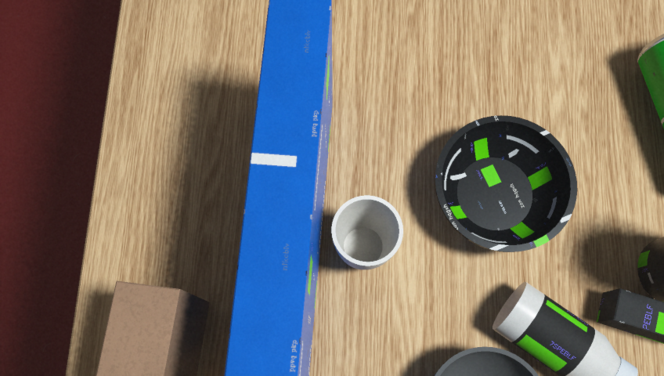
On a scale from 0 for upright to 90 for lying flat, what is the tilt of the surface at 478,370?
39 degrees.
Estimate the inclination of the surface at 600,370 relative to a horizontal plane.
28 degrees.
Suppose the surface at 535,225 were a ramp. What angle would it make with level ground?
56 degrees.
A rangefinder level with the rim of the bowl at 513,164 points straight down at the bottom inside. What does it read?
34 mm.
